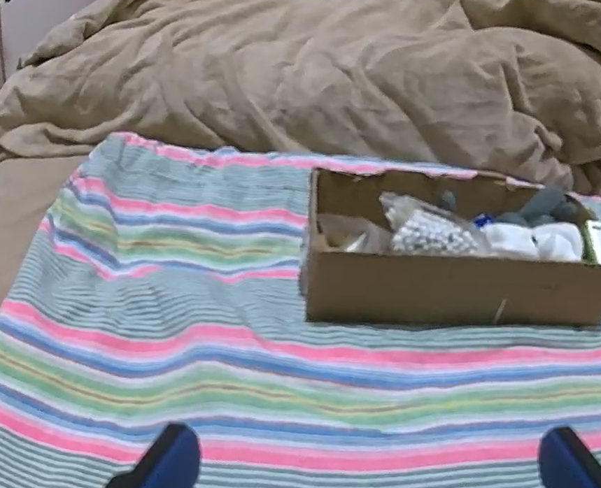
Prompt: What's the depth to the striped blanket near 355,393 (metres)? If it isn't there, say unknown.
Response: 0.251

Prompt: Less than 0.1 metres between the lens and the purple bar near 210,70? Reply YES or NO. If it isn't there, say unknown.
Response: unknown

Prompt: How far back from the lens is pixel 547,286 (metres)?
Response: 0.274

